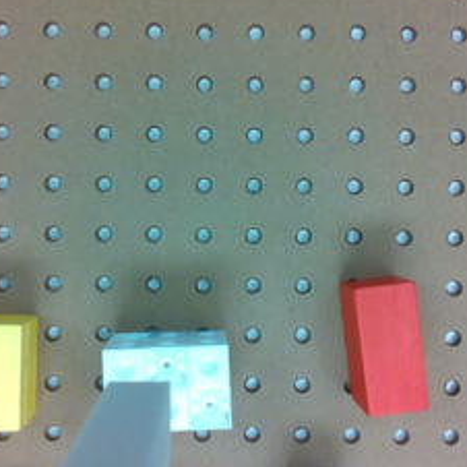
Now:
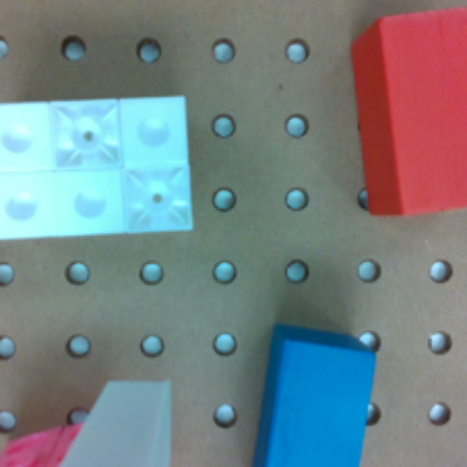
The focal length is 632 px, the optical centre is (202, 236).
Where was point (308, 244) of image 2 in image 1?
[310, 416]
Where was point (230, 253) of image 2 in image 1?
[256, 421]
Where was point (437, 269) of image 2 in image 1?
[399, 434]
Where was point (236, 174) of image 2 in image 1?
[260, 368]
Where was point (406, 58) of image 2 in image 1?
[371, 315]
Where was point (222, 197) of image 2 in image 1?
[251, 382]
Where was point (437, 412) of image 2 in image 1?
out of view
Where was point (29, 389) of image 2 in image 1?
out of view
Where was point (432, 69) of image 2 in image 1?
[389, 322]
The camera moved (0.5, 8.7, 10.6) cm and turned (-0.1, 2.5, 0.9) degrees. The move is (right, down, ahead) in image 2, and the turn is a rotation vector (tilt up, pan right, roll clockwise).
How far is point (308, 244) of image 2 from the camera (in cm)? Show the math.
In image 1: (310, 416)
Lens distortion: small
With the camera's turn undone = (310, 416) rotated by (0.1, -2.5, -0.9) degrees = (285, 412)
Parallax in y = 412 - 244 = 168 px
Pixels from centre = 412 - 236 = 176 px
Depth = (focal length · move down - pixels from centre · move ahead) / parallax = (632 · 8.7 - 176 · 10.6) / 168 = (5498.4 - 1865.6) / 168 = 3632.8 / 168 = 21.6 cm
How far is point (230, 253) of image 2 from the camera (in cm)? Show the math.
In image 1: (256, 421)
Lens distortion: small
With the camera's turn undone = (256, 421) rotated by (0.1, -2.5, -0.9) degrees = (231, 419)
Parallax in y = 419 - 253 = 166 px
Pixels from centre = 419 - 236 = 183 px
Depth = (focal length · move down - pixels from centre · move ahead) / parallax = (632 · 8.7 - 183 · 10.6) / 166 = (5498.4 - 1939.8) / 166 = 3558.6 / 166 = 21.4 cm
